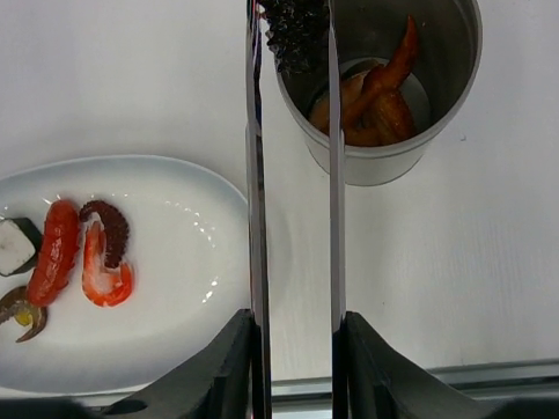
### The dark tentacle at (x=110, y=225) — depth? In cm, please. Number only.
38.4

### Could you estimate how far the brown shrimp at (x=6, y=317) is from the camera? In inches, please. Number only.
15.8

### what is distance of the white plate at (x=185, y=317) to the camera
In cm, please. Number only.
39.5

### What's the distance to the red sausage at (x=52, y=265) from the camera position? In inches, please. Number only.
15.0

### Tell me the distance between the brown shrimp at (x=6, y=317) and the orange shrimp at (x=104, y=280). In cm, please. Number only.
10.0

